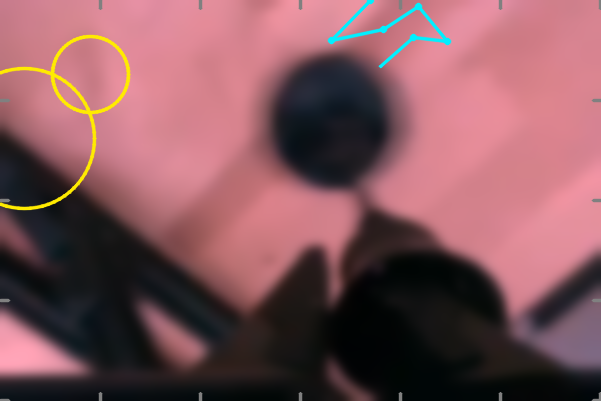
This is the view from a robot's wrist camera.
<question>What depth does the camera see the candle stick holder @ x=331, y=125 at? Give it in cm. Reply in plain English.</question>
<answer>The range from the camera to the candle stick holder @ x=331, y=125 is 24.6 cm.</answer>
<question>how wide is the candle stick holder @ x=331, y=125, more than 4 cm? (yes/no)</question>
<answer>yes</answer>
